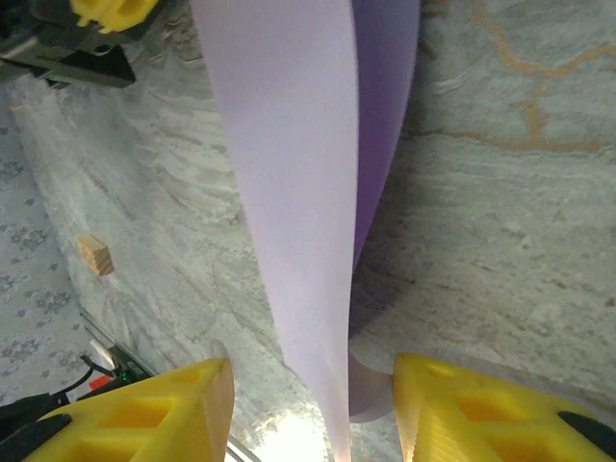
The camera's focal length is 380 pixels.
Prompt: what's the real distance the spot at (x=215, y=360) to the spot at (x=259, y=24)
Reply in plain English.
Response: The distance from the spot at (x=215, y=360) to the spot at (x=259, y=24) is 0.107 m.

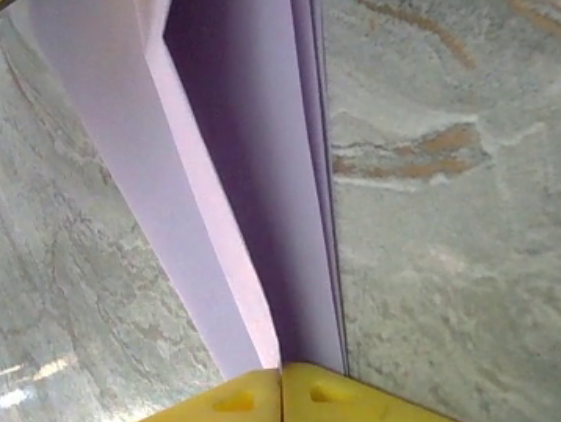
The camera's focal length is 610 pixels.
Prompt: what's the real distance the spot at (x=433, y=109) to the spot at (x=55, y=141)
Reply in plain English.
Response: The distance from the spot at (x=433, y=109) to the spot at (x=55, y=141) is 0.118 m.

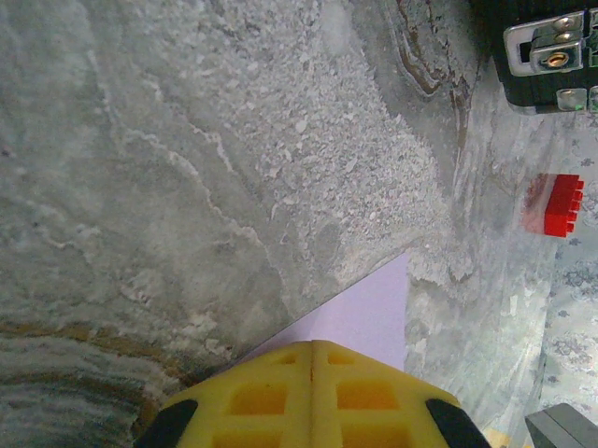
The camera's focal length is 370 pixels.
Prompt: what's the real distance the spot at (x=43, y=329) to the spot at (x=458, y=301)
Reply in plain English.
Response: The distance from the spot at (x=43, y=329) to the spot at (x=458, y=301) is 0.188 m.

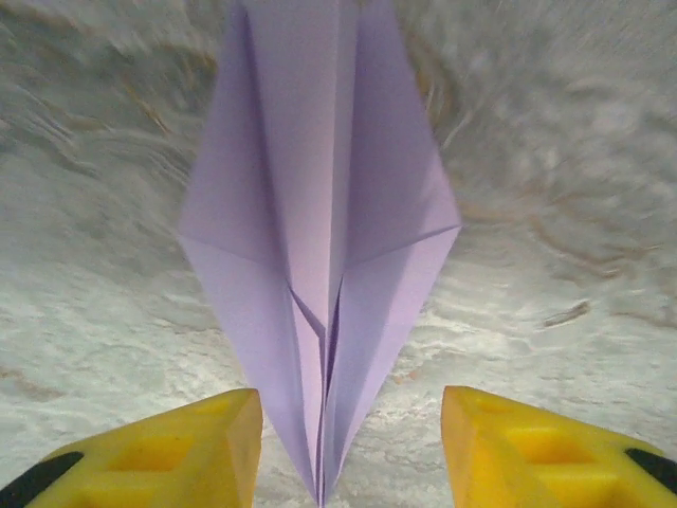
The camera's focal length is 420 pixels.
Prompt: what's the real distance the spot at (x=66, y=105) to the spot at (x=44, y=23)
Reply in plain English.
Response: The distance from the spot at (x=66, y=105) to the spot at (x=44, y=23) is 0.030 m.

